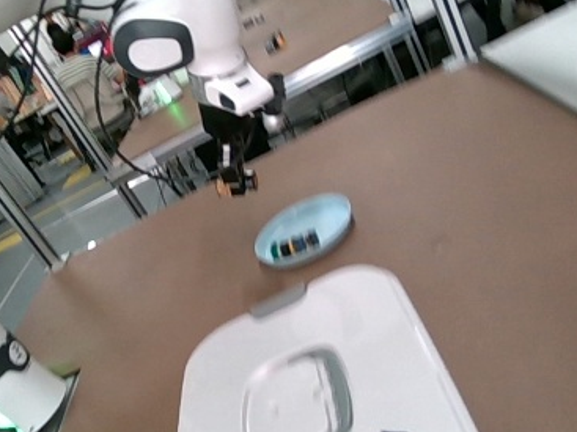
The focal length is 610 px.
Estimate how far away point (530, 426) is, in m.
0.563
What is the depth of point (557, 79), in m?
1.121
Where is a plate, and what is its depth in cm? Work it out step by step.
Location: (324, 216)
Edges: (255, 253), (352, 211)
Size in pixels = sqrt((352 - 255)^2 + (253 - 211)^2) = 106 px
Actual size: about 18.6 cm
Distance = focal length * actual size / size in pixels = 610 * 18.6 / 106 = 107.0 cm
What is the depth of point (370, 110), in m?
1.462
